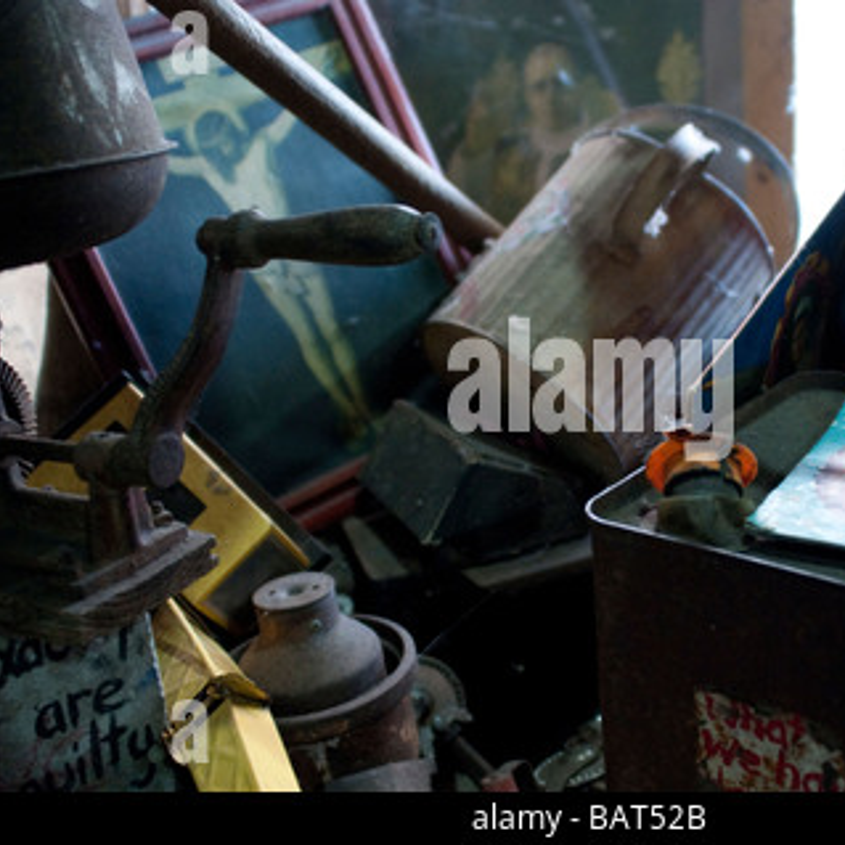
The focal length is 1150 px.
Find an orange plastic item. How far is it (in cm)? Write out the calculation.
Location: (682, 464)
Edge pixels: (647, 462), (756, 464)
Apparent size = sqrt((756 - 647)^2 + (464 - 462)^2) = 109 px
Actual size ≈ 4.8 cm
Depth = focal length * actual size / apparent size = 1150 * 4.8 / 109 = 50.6 cm
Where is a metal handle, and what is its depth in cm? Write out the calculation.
Location: (218, 319)
Edge pixels: (86, 478), (406, 207)
Apparent size = sqrt((406 - 86)^2 + (478 - 207)^2) = 419 px
Actual size ≈ 20.0 cm
Depth = focal length * actual size / apparent size = 1150 * 20.0 / 419 = 54.9 cm
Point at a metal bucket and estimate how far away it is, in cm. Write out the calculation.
Location: (610, 284)
Edge pixels: (501, 419), (716, 144)
Apparent size = sqrt((716 - 501)^2 + (419 - 144)^2) = 349 px
Actual size ≈ 26.8 cm
Depth = focal length * actual size / apparent size = 1150 * 26.8 / 349 = 88.3 cm
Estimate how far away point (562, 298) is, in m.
0.854
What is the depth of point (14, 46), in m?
0.504
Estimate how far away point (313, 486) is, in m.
1.026
